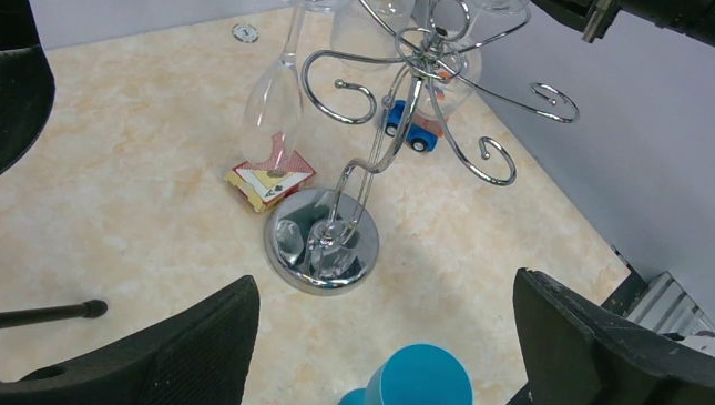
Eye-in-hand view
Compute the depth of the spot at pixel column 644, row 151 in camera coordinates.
75.1 centimeters
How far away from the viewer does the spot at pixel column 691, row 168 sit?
70.4 centimeters
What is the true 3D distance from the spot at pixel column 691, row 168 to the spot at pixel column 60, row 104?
88.8 centimeters
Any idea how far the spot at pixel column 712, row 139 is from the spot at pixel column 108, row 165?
82.4 centimeters
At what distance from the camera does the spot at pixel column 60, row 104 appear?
61.7 centimeters
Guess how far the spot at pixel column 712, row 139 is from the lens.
66.7 centimeters
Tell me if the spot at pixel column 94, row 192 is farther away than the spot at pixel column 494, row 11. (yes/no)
Yes
